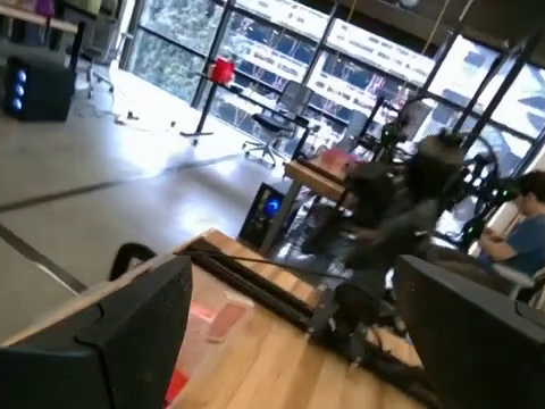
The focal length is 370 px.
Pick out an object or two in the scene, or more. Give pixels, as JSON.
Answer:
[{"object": "person", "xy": [530, 232]}]

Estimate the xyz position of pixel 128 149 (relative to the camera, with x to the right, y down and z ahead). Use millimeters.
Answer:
(-1434, -550, 3641)

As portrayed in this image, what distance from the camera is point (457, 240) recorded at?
81.73 inches

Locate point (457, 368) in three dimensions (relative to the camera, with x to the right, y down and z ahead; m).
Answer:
(0.040, 0.036, 0.079)

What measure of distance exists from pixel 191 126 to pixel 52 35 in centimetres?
203.4

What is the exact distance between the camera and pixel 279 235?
2.309m

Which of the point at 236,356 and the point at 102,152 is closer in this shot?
the point at 236,356

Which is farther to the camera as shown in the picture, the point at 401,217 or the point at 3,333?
the point at 3,333

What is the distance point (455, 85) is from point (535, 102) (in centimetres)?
90.5

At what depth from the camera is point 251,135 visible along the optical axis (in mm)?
5149

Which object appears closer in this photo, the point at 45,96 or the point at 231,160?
the point at 45,96

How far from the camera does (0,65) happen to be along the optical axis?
10.982ft

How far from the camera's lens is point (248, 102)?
16.481 feet

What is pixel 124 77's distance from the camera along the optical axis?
17.405 ft

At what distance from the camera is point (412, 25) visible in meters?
4.440

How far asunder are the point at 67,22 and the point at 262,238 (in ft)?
9.217

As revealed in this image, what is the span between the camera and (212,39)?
4958 millimetres

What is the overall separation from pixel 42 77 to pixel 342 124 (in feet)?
10.958
